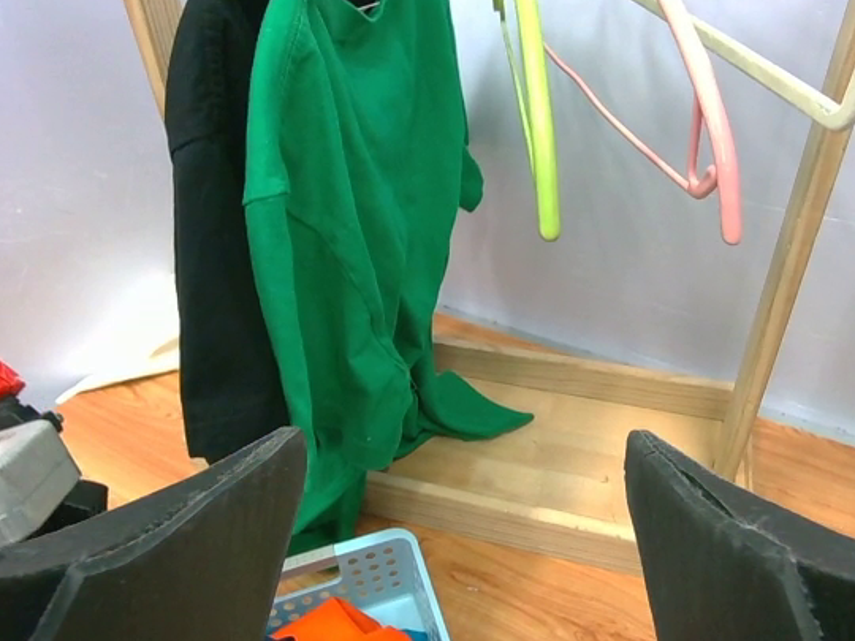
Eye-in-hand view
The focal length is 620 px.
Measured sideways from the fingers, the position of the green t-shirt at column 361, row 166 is 0.07 m to the left.
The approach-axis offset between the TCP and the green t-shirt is 0.27 m.
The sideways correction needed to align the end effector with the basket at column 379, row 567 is 0.09 m to the left.
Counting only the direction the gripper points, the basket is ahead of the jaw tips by 0.12 m.
